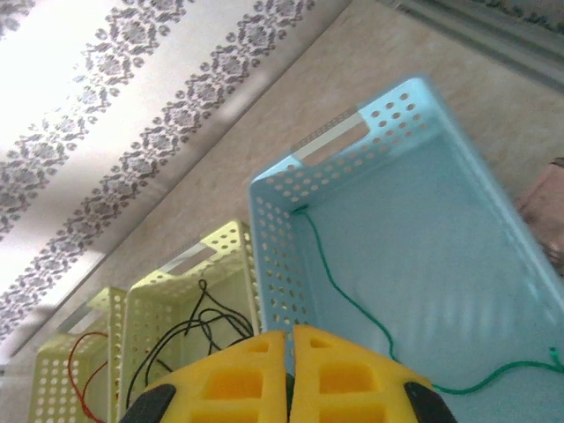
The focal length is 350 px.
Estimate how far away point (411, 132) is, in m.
0.353
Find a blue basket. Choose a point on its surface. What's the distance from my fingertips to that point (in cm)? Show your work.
Where the fingertips would meet: at (284, 346), depth ≈ 9.3 cm
Blue basket: at (429, 247), depth ≈ 32.1 cm
Ahead = object depth − fingertip depth = 32.1 − 9.3 = 22.8 cm
Right of the fingertips ≈ 13.6 cm
Down from the fingertips ≈ -0.6 cm
Straight-line distance = √(ahead² + right² + down²) = √(22.8² + 13.6² + (-0.6)²) = 26.6 cm
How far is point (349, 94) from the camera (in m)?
0.462
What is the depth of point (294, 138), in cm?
49.6
